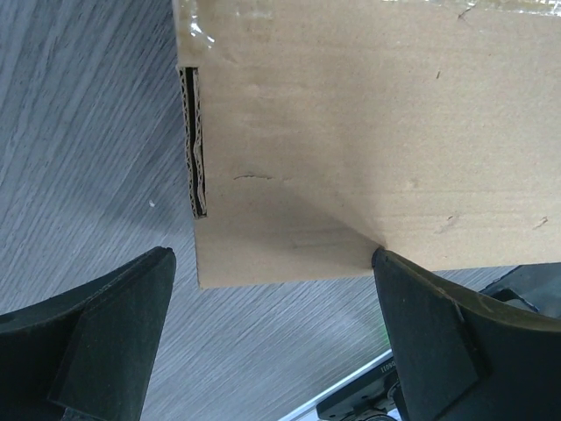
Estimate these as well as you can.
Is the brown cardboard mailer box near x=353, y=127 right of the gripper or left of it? Right for the brown cardboard mailer box near x=353, y=127.
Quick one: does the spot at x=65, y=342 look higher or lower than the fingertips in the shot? In the shot, the spot at x=65, y=342 appears lower than the fingertips.
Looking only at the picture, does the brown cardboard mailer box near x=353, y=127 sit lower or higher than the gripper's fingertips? In the picture, the brown cardboard mailer box near x=353, y=127 appears higher than the gripper's fingertips.
